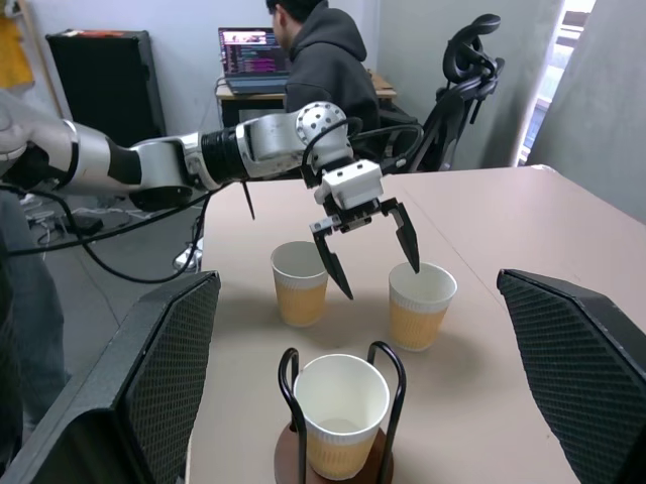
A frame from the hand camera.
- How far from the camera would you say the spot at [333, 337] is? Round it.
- 0.47 meters.
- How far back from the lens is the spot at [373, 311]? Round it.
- 0.50 meters.
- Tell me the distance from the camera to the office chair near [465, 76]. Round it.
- 0.97 meters.
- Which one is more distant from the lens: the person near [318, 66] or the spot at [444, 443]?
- The person near [318, 66].
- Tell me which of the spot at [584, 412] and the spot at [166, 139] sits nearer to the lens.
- The spot at [584, 412].
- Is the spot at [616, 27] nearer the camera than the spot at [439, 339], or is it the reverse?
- The spot at [439, 339].
